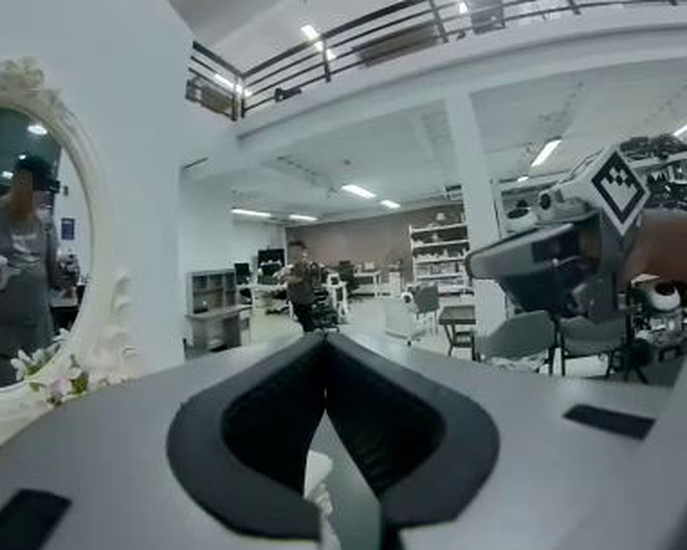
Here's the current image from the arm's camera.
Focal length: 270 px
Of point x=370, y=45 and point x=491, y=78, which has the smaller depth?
point x=491, y=78
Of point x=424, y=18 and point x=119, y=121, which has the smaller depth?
point x=119, y=121
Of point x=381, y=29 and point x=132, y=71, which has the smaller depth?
point x=132, y=71
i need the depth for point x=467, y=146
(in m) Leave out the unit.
1.8
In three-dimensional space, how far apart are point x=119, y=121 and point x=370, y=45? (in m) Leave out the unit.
2.7
